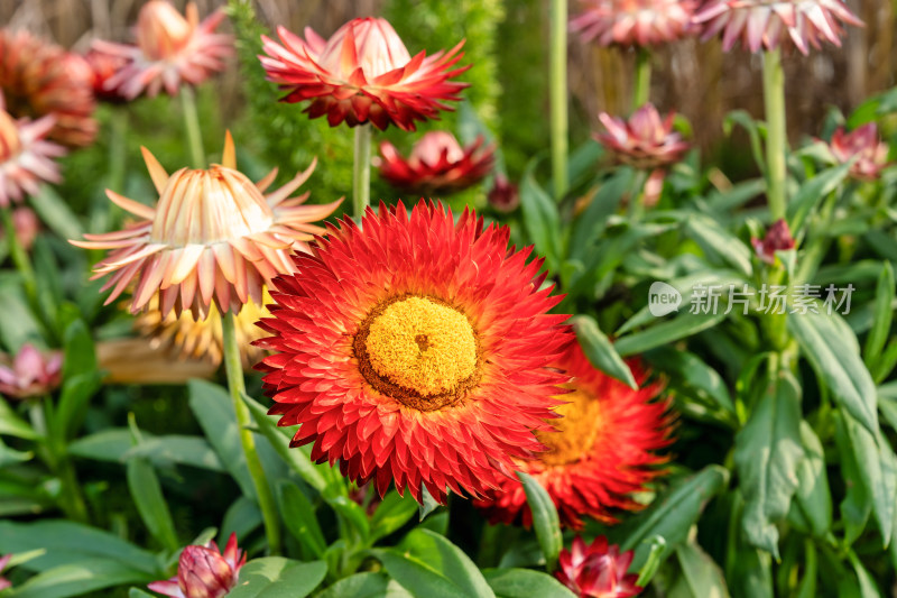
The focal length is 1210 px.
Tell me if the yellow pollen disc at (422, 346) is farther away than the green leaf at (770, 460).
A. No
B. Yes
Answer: A. No
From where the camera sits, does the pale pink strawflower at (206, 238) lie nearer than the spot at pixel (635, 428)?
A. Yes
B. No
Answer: A. Yes
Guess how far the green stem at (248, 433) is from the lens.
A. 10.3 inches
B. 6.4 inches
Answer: A. 10.3 inches
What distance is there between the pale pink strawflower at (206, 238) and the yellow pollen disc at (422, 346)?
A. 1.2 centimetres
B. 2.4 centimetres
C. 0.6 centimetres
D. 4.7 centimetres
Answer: D. 4.7 centimetres
